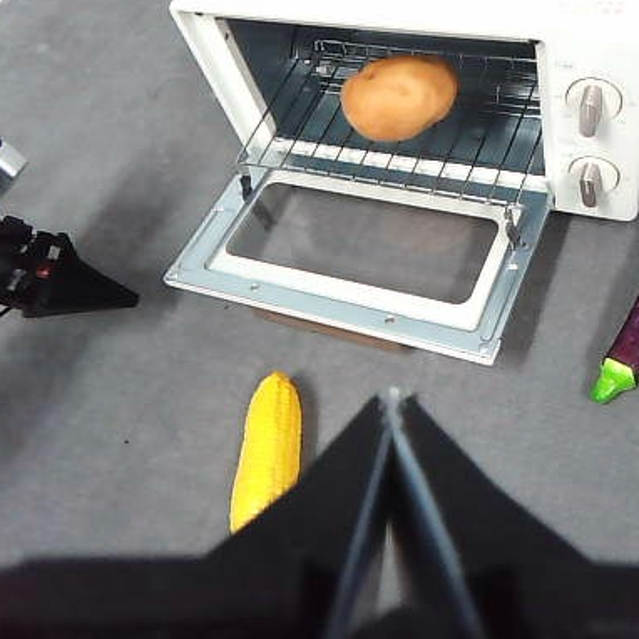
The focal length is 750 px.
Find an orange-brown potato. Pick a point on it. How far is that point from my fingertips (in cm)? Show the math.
Where the fingertips would meet: pixel (397, 412), depth ~ 13.4 cm
Orange-brown potato: pixel (402, 94), depth ~ 57.0 cm
Ahead = object depth - fingertip depth = 57.0 - 13.4 = 43.6 cm
Right of the fingertips ~ 0.3 cm
Down from the fingertips ~ -15.6 cm
Distance = sqrt(ahead**2 + right**2 + down**2) = sqrt(43.6**2 + 0.3**2 + (-15.6)**2) = 46.3 cm
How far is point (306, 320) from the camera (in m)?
0.58
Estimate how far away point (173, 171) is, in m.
0.78
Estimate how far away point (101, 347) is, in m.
0.67
